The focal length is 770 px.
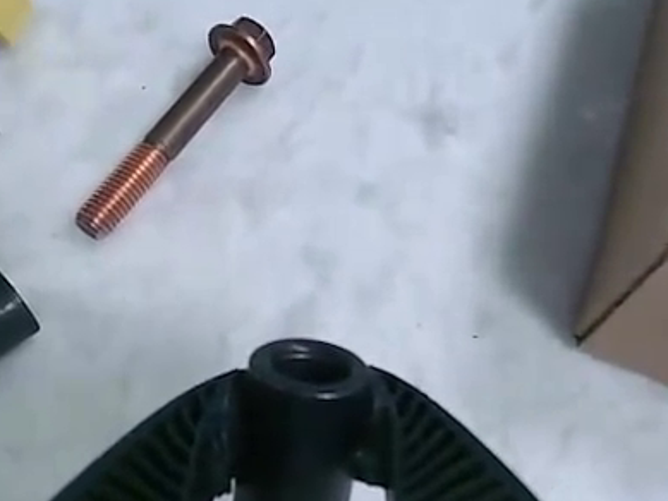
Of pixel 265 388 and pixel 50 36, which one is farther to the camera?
pixel 50 36

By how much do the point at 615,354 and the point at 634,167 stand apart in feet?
0.173

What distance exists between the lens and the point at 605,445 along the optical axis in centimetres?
18.8

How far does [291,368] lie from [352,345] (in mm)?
68

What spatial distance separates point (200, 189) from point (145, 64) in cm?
4.7

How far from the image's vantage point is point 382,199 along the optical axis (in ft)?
0.711

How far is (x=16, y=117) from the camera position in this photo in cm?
21.5

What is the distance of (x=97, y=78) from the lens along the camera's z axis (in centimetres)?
22.5

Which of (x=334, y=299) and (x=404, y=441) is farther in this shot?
(x=334, y=299)

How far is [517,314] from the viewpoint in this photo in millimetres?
204

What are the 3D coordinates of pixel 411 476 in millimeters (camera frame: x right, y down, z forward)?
(10, 30, 103)

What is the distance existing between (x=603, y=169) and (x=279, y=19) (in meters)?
0.109

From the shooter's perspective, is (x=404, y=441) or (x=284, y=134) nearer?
(x=404, y=441)

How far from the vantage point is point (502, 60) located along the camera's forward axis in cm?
25.0

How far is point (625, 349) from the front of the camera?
0.190m

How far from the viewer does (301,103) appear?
0.230m

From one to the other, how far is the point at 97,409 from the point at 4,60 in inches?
4.28

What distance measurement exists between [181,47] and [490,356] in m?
0.128

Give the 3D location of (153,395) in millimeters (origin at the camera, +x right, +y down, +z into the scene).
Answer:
(-42, 34, 181)

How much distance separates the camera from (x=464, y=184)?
0.223 meters

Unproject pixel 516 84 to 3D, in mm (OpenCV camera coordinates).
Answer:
(57, -52, 245)
